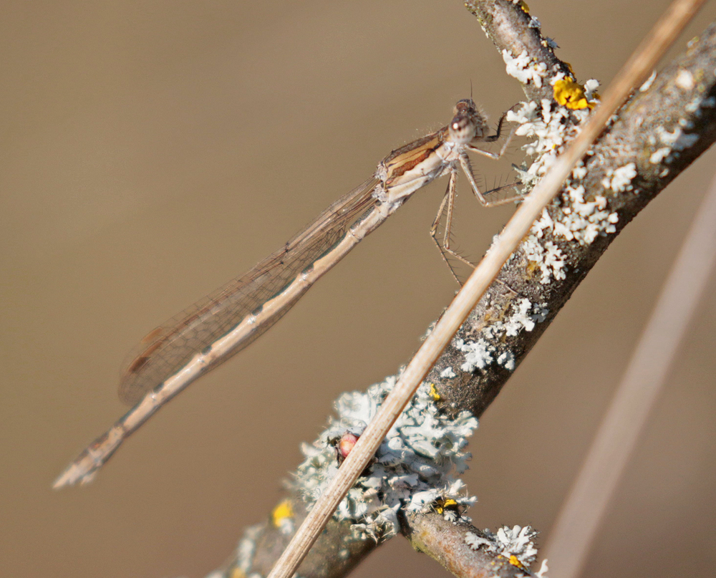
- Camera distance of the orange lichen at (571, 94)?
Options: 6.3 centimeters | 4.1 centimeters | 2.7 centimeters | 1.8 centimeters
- 4.1 centimeters
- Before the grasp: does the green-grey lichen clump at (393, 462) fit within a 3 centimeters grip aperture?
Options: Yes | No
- Yes
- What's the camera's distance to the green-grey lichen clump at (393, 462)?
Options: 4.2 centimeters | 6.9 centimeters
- 4.2 centimeters
